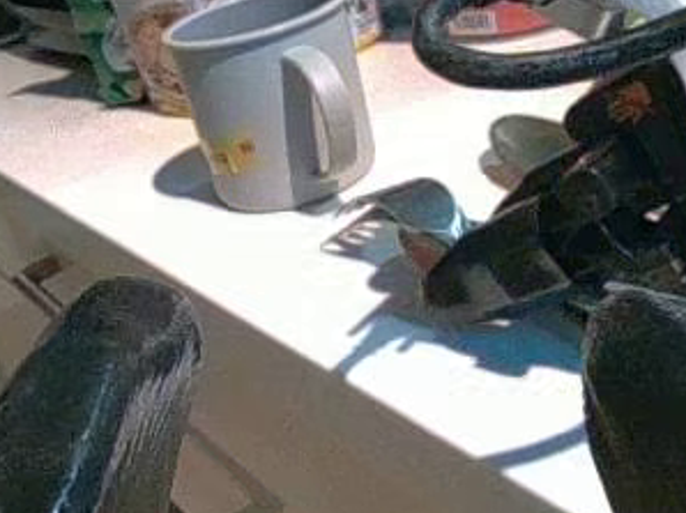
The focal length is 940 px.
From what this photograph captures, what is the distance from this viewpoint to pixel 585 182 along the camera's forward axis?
0.787 feet

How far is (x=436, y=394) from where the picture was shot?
27.2 centimetres

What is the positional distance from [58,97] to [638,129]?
20.69 inches

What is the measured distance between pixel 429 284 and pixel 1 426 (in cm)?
23.3

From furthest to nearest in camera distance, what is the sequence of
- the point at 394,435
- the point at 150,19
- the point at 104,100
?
the point at 104,100
the point at 150,19
the point at 394,435

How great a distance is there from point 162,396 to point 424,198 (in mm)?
258

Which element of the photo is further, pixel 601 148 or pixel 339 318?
pixel 339 318

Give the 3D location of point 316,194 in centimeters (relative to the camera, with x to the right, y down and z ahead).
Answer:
(-1.2, -2.7, 40.6)

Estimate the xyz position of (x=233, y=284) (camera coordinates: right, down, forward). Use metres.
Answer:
(-0.043, 0.011, 0.363)

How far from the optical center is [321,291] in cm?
34.3

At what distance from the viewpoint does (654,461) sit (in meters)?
0.09

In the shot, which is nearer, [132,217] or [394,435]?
[394,435]

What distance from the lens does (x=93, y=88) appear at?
670mm

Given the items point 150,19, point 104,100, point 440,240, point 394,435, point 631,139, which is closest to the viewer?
point 631,139

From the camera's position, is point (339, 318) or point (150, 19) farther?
point (150, 19)

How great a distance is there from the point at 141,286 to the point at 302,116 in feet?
0.97

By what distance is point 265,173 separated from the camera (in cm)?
40.1

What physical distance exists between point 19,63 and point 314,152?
50.9cm

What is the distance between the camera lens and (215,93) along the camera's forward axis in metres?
0.39

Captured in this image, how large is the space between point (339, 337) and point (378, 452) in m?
0.04

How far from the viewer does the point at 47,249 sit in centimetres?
54.7

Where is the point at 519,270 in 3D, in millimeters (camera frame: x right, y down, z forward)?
(49, 4, 265)

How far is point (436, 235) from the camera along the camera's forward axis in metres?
0.32
